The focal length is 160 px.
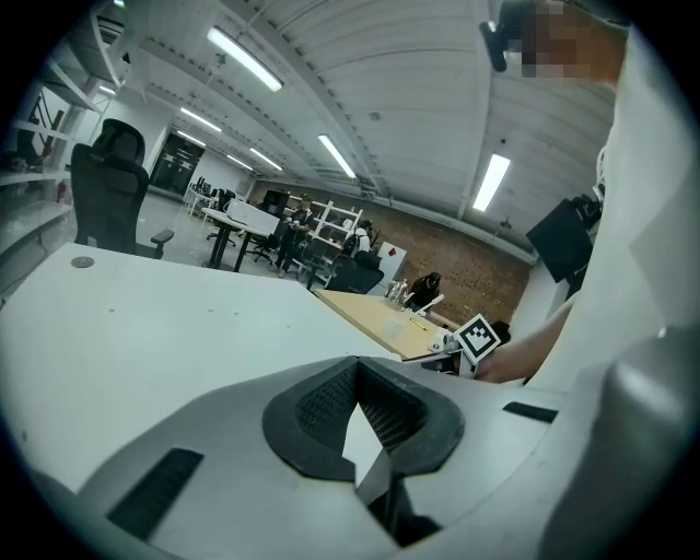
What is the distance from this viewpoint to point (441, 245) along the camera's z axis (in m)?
3.427

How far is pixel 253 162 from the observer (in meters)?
4.426

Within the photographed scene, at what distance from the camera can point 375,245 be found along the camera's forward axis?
394.7 centimetres

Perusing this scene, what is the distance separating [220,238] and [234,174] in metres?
4.468

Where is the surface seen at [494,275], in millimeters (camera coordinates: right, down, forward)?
(3037, -59, 2909)

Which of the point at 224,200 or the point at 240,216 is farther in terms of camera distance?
the point at 224,200

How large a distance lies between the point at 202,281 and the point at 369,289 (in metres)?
1.440

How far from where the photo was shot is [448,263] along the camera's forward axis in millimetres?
3314

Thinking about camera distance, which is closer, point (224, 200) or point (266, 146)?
point (224, 200)

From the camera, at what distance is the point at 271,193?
3960 mm

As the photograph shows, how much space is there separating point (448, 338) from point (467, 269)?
144.09 inches

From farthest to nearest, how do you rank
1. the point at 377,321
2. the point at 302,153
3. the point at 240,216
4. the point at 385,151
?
the point at 302,153 → the point at 385,151 → the point at 240,216 → the point at 377,321

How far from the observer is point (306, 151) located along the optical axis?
11.606 feet

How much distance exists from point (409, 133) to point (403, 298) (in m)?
2.324

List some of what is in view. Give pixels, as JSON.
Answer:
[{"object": "black office chair", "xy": [108, 186]}]

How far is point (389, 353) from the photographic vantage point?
471 millimetres

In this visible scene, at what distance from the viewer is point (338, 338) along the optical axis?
435mm

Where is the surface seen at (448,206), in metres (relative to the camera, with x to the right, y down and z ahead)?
(2.103, -1.574, 3.169)
